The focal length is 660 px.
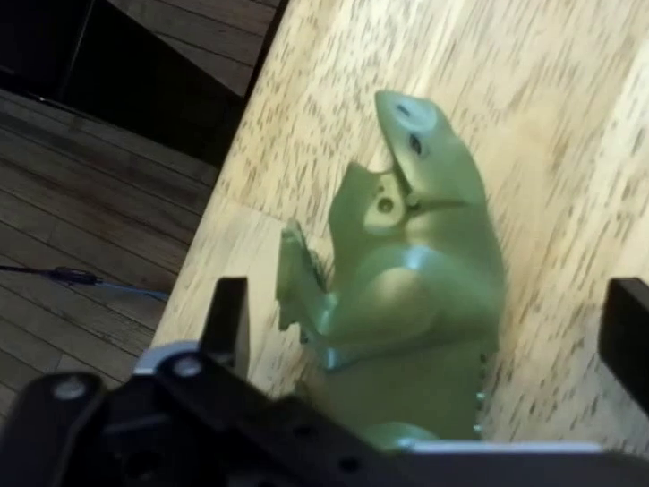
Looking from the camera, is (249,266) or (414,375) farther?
(249,266)

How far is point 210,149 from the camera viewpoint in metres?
0.780

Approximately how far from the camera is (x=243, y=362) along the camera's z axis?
146mm

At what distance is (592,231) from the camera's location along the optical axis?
7.39 inches

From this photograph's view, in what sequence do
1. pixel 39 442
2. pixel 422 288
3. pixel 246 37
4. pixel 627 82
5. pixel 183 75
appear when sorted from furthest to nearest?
1. pixel 246 37
2. pixel 183 75
3. pixel 627 82
4. pixel 422 288
5. pixel 39 442

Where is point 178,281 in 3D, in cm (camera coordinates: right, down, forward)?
(-4.9, 1.3, 22.1)

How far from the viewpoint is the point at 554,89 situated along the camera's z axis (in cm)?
19.1

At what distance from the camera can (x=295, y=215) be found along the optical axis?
8.23 inches

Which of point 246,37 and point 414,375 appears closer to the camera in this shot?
point 414,375

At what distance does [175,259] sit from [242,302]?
3.282ft

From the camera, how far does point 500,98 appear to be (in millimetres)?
194

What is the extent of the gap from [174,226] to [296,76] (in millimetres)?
934

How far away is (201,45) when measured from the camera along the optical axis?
110.6cm

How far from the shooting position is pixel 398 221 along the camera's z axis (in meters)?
0.156

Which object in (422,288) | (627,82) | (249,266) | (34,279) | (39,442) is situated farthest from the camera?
(34,279)

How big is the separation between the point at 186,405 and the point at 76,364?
115.7 centimetres

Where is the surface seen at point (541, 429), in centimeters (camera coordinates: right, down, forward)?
(6.2, 5.3, 19.1)

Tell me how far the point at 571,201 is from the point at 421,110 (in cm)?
5.5

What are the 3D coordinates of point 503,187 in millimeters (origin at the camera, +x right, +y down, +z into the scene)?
(52, -17, 194)

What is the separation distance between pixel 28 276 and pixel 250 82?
53.7cm

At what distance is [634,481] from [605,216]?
10.9cm

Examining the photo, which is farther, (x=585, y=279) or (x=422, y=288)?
(x=585, y=279)

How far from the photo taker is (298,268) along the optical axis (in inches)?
6.44
